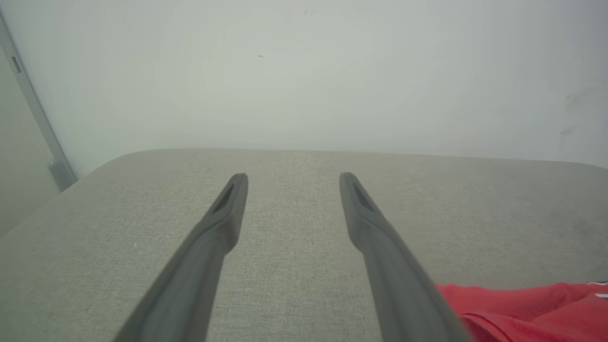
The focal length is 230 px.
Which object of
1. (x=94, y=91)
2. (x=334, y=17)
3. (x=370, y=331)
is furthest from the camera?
(x=94, y=91)

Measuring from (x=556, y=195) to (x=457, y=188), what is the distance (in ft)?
0.520

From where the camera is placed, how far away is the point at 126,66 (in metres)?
0.559

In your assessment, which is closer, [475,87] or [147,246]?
[147,246]

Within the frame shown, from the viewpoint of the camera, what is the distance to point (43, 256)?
0.235m

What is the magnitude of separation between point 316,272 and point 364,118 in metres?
0.469

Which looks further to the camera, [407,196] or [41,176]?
[41,176]

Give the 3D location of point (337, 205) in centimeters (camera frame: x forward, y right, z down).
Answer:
(30.8, 4.6, 5.8)

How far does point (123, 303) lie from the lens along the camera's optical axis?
0.194 m

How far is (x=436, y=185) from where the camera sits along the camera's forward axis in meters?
0.355

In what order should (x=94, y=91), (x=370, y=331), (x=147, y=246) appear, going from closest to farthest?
(x=370, y=331) < (x=147, y=246) < (x=94, y=91)

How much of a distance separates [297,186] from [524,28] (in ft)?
2.088

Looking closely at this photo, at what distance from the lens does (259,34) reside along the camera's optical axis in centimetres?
52.0

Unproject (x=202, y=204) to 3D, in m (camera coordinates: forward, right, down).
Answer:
(0.306, -0.132, 0.055)

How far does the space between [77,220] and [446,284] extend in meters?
0.427

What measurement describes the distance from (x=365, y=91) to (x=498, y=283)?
46.6cm

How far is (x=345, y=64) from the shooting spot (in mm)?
548

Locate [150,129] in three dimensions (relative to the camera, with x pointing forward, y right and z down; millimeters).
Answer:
(637, -416, -90)

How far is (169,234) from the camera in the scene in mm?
261

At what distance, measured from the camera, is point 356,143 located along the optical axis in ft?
2.116

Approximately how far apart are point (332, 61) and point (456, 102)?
0.334m

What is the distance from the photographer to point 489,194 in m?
0.337

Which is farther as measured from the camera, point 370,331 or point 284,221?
point 284,221
